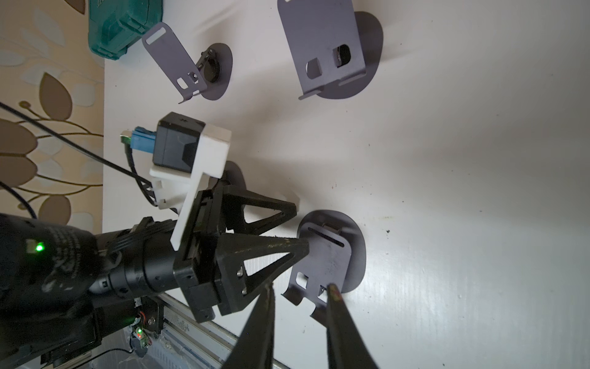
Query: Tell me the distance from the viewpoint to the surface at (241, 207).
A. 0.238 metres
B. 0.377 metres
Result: A
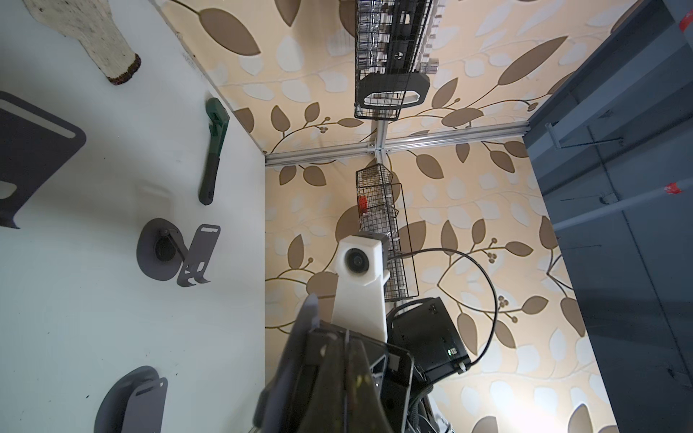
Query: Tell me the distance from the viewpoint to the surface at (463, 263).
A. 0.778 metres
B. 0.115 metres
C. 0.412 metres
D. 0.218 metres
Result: A
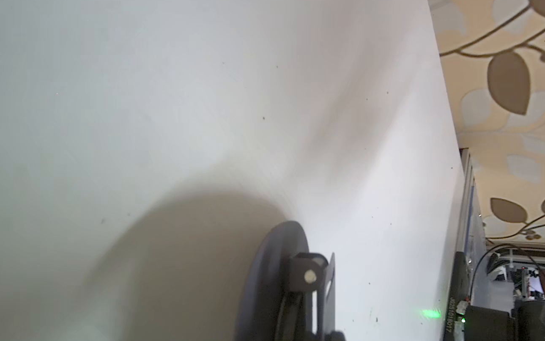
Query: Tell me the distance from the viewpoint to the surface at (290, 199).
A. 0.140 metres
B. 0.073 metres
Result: A
